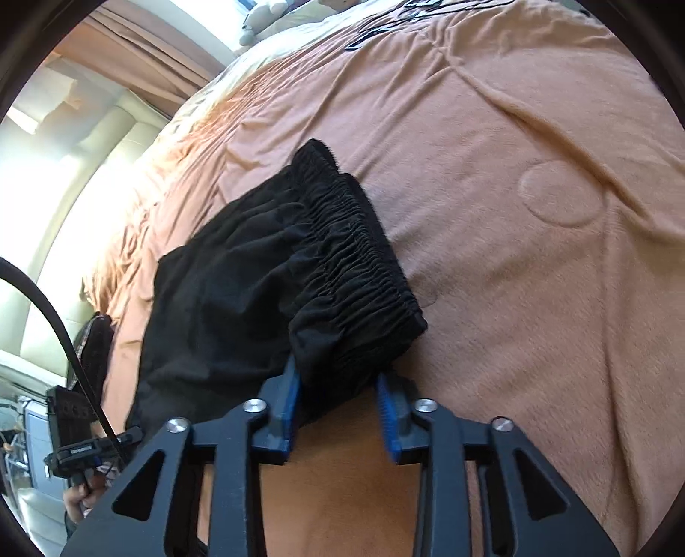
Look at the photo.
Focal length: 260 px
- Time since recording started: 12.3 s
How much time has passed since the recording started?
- 12.3 s have passed since the recording started.
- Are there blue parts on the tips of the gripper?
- Yes, on both tips
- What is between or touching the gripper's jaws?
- A dark piece of clothing
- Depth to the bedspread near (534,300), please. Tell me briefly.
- The depth is 103 millimetres.
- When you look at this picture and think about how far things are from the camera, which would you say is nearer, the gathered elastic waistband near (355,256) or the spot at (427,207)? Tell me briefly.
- Going with the gathered elastic waistband near (355,256).
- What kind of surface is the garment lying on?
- A bed with a pinkish-tan cover
